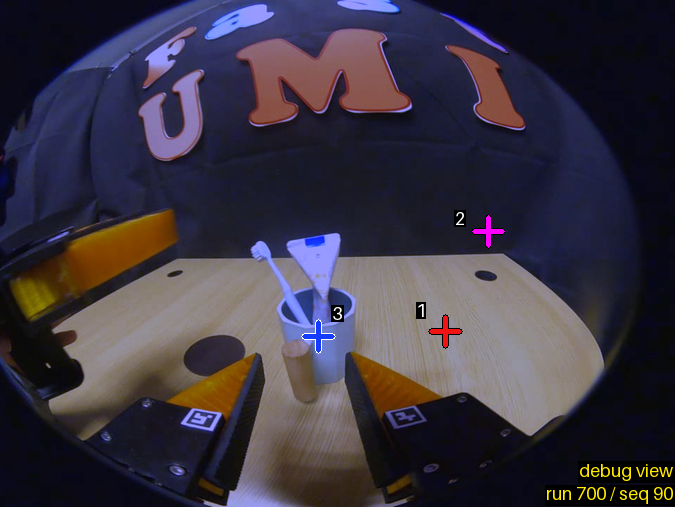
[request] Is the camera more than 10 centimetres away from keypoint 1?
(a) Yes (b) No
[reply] a
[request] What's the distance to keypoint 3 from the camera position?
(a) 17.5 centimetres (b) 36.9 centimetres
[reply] a
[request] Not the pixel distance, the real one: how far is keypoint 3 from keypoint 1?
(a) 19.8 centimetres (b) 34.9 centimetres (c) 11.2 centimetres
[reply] a
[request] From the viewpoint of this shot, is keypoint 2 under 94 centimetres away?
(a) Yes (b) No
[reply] a
